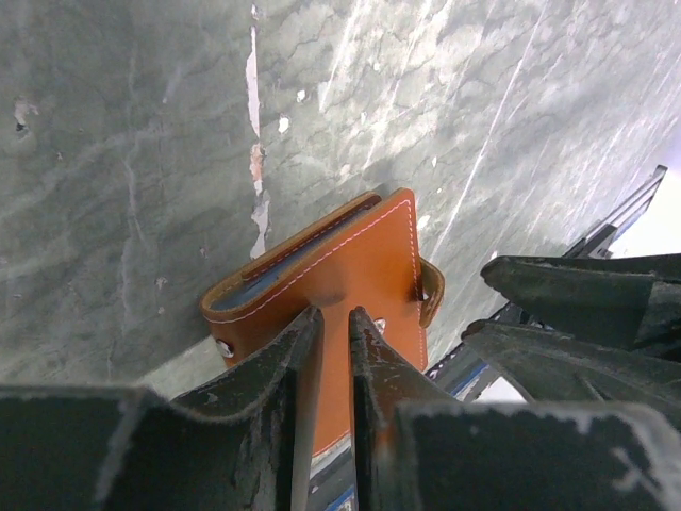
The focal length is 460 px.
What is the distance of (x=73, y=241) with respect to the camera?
99 millimetres

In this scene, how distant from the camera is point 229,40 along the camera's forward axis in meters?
0.101

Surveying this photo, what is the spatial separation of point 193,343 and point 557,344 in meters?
0.111

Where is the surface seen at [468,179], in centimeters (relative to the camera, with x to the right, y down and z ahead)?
(6.0, -3.6, 21.3)

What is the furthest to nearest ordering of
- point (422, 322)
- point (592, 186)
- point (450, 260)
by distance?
point (592, 186)
point (450, 260)
point (422, 322)

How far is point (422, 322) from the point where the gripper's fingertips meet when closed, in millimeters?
59

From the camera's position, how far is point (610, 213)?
19.53 inches

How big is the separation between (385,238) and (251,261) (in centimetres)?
4.6

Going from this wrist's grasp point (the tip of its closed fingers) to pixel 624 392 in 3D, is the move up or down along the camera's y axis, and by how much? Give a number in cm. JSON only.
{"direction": "down", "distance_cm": 2.2}

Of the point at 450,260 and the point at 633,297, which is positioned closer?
the point at 633,297

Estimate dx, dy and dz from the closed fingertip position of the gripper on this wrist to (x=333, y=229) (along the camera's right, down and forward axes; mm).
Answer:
(0, -27, 2)

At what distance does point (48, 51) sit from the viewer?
0.079 metres

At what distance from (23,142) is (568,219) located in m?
0.388

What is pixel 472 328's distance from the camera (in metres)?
0.156

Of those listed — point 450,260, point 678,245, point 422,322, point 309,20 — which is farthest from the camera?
point 678,245

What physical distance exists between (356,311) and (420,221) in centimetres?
7.7

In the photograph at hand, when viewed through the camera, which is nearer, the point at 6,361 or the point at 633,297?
the point at 6,361

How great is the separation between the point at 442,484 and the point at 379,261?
130 millimetres

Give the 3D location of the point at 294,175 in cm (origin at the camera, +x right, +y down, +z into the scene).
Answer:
(-1.3, -2.3, 13.4)

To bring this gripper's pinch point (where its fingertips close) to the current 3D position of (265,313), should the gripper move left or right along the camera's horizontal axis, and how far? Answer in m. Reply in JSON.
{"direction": "left", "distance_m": 0.019}

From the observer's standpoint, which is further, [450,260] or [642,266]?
[450,260]

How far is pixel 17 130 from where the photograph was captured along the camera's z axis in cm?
8.2

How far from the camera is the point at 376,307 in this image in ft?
0.560

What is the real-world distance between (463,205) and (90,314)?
0.554ft

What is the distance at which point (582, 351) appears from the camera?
0.446 feet

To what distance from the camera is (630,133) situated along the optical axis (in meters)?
0.388

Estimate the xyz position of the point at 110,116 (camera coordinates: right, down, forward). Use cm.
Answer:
(-4.5, -2.7, 9.2)
